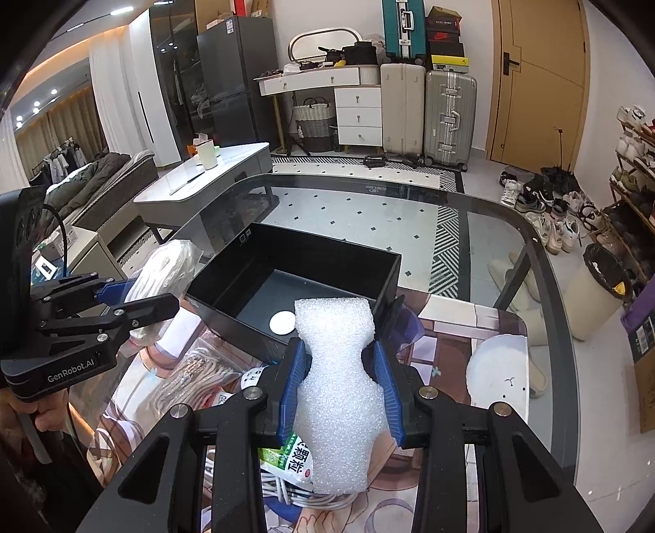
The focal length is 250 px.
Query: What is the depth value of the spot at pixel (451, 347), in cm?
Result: around 23.4 cm
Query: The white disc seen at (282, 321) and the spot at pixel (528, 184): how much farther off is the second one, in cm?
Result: around 107.8 cm
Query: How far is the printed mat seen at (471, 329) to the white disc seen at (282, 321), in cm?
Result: around 20.3 cm
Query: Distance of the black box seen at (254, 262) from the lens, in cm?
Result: around 29.8 cm
